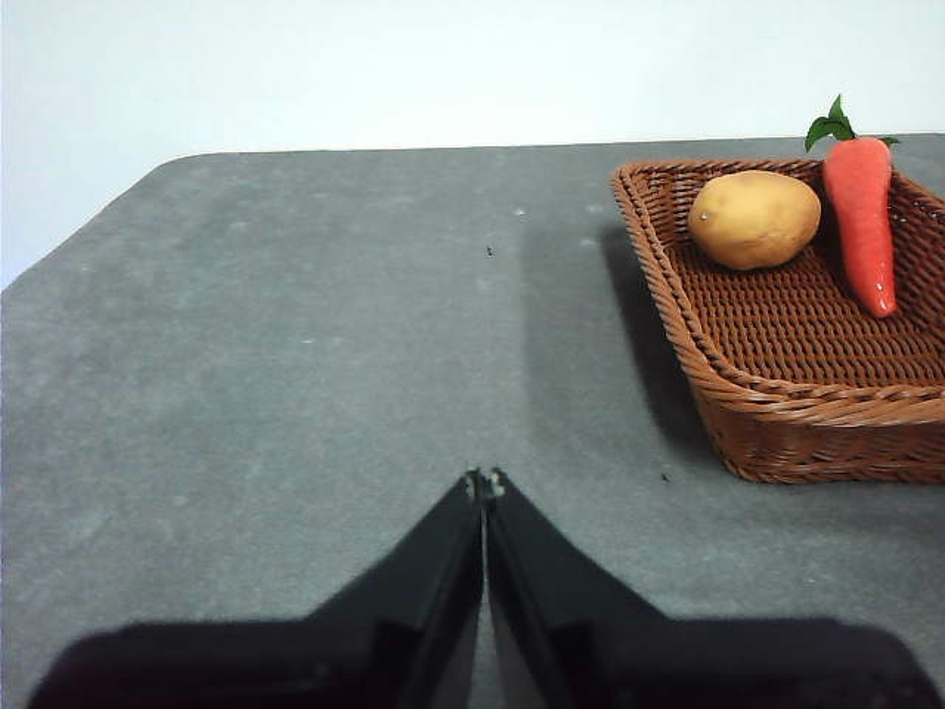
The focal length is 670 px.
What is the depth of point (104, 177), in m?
0.739
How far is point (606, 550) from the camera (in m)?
0.268
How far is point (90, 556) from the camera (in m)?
0.270
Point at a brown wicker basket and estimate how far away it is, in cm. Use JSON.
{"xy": [815, 390], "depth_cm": 24.4}
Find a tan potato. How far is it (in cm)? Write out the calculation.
Location: (753, 217)
Endpoints: (688, 220), (818, 220)
Span in pixels = 818 − 688 = 130 px
Real span ≈ 8.0 cm
Depth = focal length × real span / span in pixels = 670 × 8.0 / 130 = 41.2 cm
